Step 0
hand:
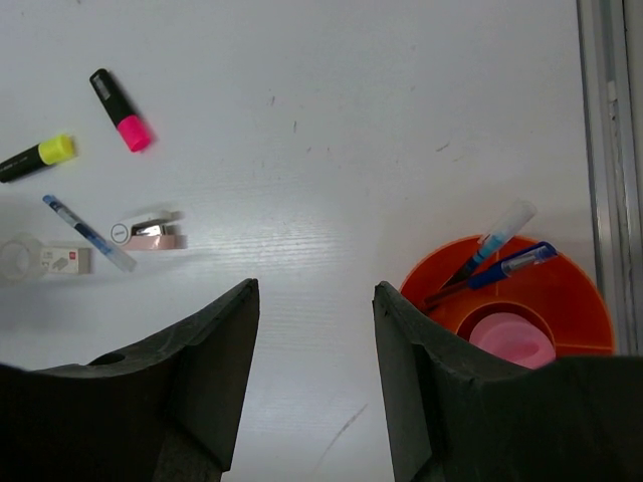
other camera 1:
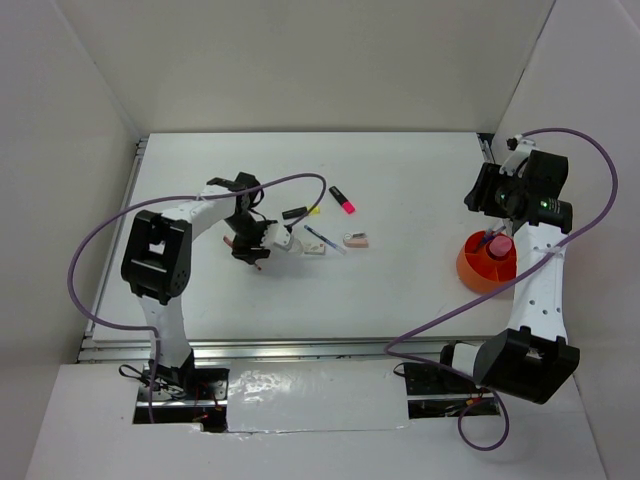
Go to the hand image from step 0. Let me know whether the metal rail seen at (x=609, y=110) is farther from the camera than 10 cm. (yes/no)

yes

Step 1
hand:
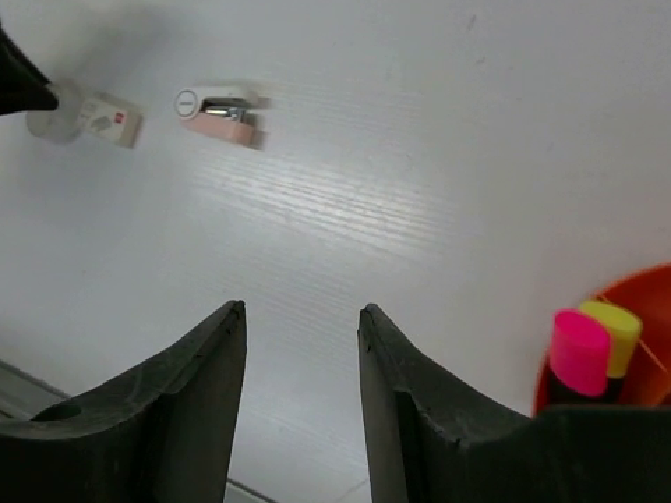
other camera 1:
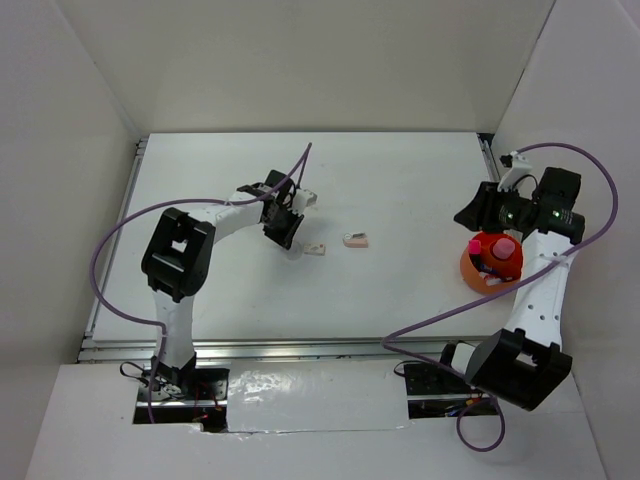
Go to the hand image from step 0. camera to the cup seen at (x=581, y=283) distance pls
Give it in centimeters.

I'd estimate 26.8 cm.

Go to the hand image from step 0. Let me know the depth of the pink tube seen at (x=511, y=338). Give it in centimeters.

The depth is 22.1 cm.

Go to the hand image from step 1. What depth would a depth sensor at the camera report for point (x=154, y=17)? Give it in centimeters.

Looks like 46.4 cm.

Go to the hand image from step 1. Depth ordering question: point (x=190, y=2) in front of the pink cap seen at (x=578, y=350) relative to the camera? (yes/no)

no

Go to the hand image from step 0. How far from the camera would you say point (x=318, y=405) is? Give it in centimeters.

It's roughly 39.5 cm from the lens.

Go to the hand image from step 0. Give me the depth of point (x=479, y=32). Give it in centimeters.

Around 36.6 cm.

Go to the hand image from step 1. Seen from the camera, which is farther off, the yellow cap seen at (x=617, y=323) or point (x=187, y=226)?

Point (x=187, y=226) sits farther back.

